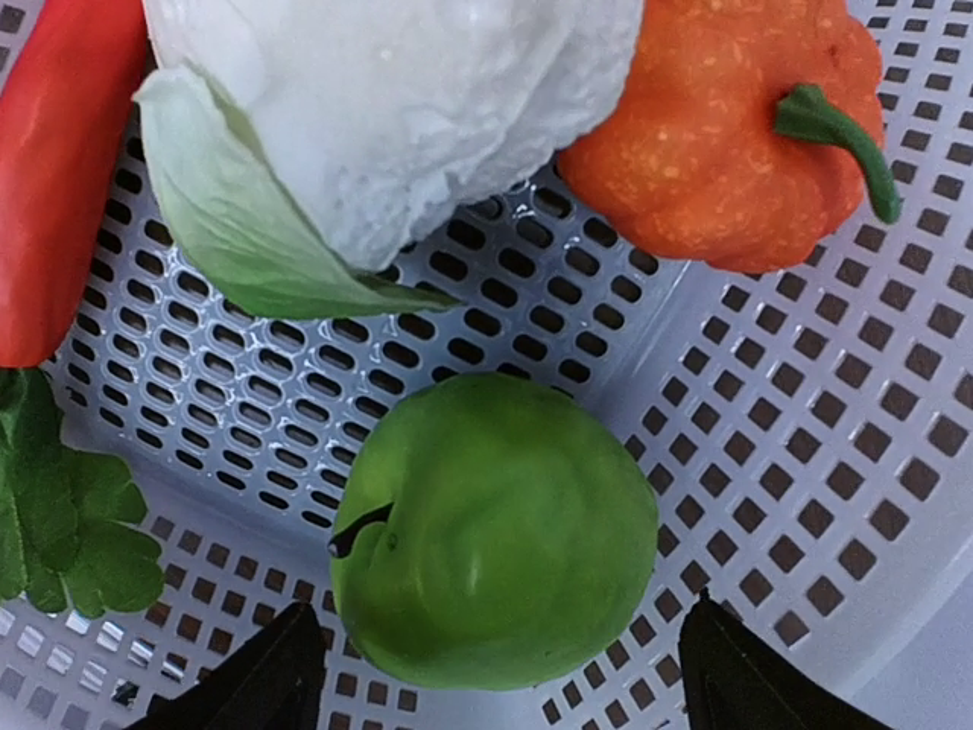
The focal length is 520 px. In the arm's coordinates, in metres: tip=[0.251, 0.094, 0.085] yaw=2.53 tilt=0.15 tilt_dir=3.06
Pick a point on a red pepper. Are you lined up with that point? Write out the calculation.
Red pepper: pixel (58, 190)
Where the gripper would land: (502, 638)
Offset right in the picture ≈ -0.095 m
Offset up in the picture ≈ 0.094 m
Picture right, in the arm's axes = (cos(yaw), sin(yaw)) = (cos(2.53), sin(2.53)) = (-0.819, 0.574)
Picture up, in the arm's axes = (-sin(yaw), cos(yaw)) = (-0.574, -0.819)
Move = offset right × picture right + offset up × picture up = -0.095 × (-0.819, 0.574) + 0.094 × (-0.574, -0.819) = (0.024, -0.132) m
New position = tip + move = (0.251, 0.094) + (0.024, -0.132) = (0.275, -0.038) m
Distance to move = √(0.024² + (-0.132)²) = 0.134 m
Lined up (within 0.02 m)? 0.134 ≥ 0.02, so no
